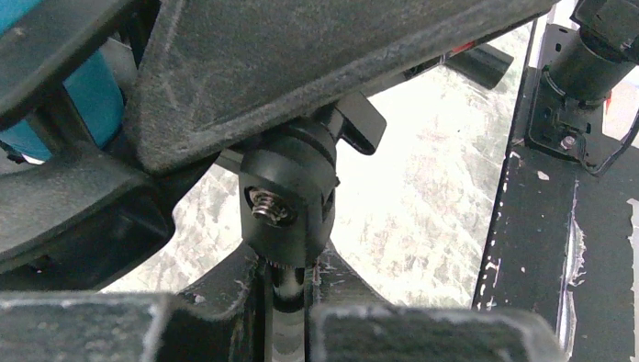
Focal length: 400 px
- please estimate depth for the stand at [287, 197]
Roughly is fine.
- 3 inches.
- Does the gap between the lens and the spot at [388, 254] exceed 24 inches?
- No.
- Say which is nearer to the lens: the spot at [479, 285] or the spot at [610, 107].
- The spot at [479, 285].
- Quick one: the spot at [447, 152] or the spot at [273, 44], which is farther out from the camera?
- The spot at [447, 152].
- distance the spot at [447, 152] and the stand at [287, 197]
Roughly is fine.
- 13 inches.
